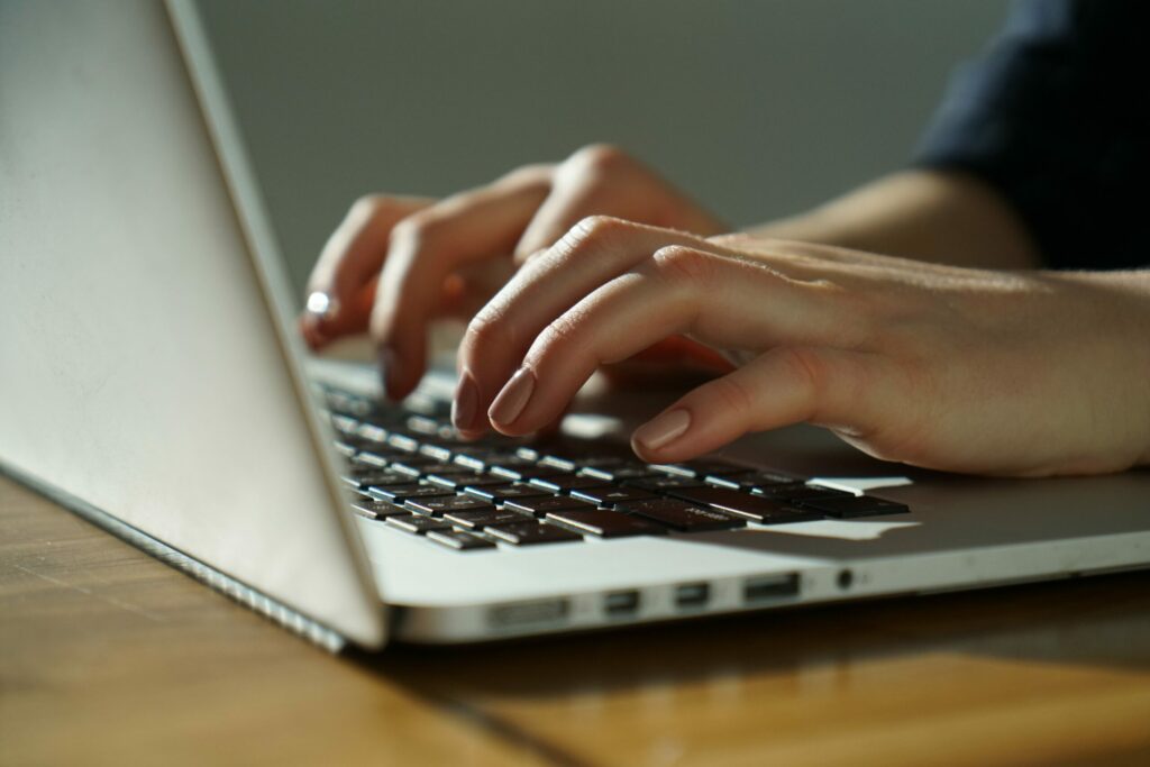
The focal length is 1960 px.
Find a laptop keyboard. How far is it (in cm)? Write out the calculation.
Location: (551, 483)
Opposite edges: (344, 465), (905, 511)
Size in the image = √((905 - 344)² + (511 - 465)²) = 563 px
Actual size ≈ 13.5 cm
Distance = focal length · actual size / size in the image = 1960 · 13.5 / 563 = 47.0 cm
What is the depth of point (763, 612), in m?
0.393
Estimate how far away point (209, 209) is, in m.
0.350
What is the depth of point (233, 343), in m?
0.354
